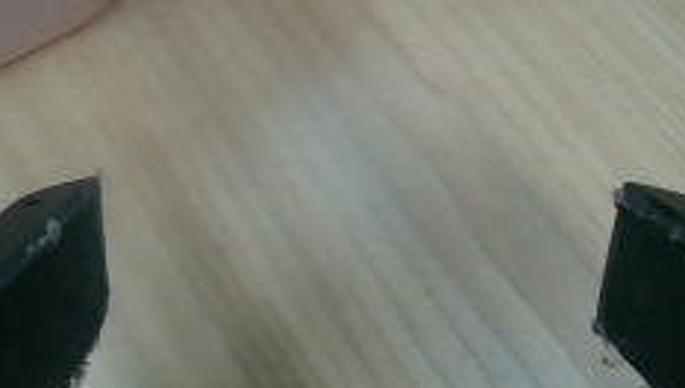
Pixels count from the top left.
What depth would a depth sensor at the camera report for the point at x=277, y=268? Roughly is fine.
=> Roughly 0.15 m
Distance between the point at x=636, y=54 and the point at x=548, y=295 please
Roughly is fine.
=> Roughly 0.08 m
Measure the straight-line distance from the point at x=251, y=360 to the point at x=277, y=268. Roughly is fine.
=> Roughly 0.02 m
